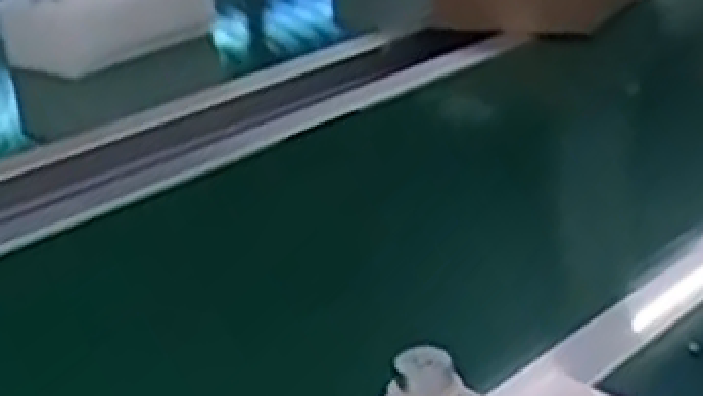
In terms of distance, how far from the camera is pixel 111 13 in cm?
134.3

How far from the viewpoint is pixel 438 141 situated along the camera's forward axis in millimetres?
1408

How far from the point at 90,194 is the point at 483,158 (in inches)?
20.96

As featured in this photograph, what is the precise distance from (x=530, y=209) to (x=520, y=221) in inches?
0.77

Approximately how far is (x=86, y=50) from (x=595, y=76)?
55.3 centimetres

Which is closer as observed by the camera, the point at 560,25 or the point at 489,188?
the point at 560,25

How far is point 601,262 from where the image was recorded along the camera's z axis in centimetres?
140.9

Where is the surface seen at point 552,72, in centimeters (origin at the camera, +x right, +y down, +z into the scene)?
(22.1, -13.8, 131.6)

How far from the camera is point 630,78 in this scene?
1.31 metres

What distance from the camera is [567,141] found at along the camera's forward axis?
4.454ft

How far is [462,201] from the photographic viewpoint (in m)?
1.43

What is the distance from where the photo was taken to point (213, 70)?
138.8 centimetres

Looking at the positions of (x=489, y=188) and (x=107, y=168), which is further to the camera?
(x=489, y=188)

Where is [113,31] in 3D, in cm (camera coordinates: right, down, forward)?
(-26.0, -18.3, 134.0)

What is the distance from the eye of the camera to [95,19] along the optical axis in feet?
4.38

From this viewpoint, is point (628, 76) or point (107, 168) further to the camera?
point (628, 76)

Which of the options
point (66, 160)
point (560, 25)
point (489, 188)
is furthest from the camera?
point (489, 188)

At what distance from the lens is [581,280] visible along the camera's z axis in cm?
142.2

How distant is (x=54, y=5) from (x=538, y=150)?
1.839ft

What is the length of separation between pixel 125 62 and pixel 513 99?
434mm

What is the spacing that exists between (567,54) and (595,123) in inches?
3.61

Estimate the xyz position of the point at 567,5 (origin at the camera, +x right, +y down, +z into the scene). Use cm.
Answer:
(22.6, -20.3, 125.7)

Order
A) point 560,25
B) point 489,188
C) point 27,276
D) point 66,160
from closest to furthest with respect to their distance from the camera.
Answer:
point 27,276 < point 66,160 < point 560,25 < point 489,188
